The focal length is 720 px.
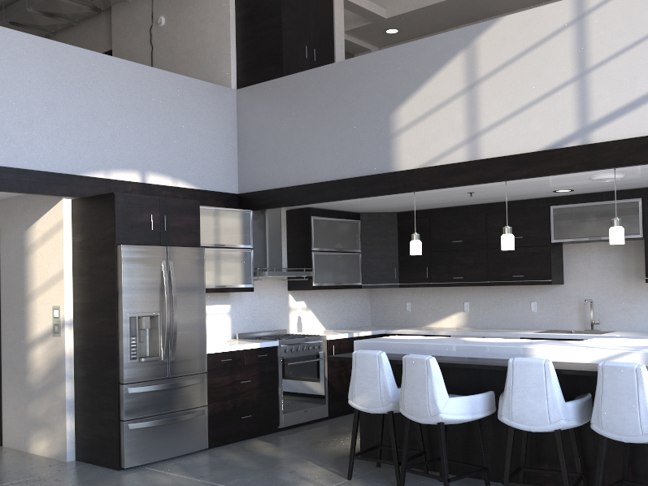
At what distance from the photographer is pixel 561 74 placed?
542cm

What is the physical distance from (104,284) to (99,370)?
691 mm

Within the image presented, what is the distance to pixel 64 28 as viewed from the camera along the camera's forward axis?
32.7ft

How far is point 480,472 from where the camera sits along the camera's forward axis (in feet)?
15.4

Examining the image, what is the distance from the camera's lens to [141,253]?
577 centimetres

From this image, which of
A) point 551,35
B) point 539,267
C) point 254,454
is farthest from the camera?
point 539,267

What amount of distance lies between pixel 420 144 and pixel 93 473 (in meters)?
3.75

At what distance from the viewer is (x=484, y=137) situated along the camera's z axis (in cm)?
580

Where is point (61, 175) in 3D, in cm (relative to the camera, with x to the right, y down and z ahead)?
(-217, -55, 600)

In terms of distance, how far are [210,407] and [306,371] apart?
1.31m

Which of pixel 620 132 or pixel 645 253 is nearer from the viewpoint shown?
pixel 620 132

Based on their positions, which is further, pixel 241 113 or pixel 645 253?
pixel 241 113

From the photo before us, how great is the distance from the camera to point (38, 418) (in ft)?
20.4

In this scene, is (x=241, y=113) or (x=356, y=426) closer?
(x=356, y=426)

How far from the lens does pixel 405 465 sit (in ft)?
15.7

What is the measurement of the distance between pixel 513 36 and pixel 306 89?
2125mm

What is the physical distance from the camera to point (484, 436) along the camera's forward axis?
507cm

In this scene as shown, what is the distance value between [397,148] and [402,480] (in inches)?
113

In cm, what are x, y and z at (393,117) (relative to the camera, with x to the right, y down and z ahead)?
(61, -110, 636)

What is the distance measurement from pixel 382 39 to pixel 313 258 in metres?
3.35

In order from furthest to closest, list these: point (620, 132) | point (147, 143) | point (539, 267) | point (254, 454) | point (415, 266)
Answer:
point (415, 266) → point (539, 267) → point (147, 143) → point (254, 454) → point (620, 132)

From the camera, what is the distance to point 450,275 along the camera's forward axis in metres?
8.21

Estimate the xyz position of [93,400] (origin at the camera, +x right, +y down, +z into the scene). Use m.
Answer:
(-1.88, 1.28, 5.82)
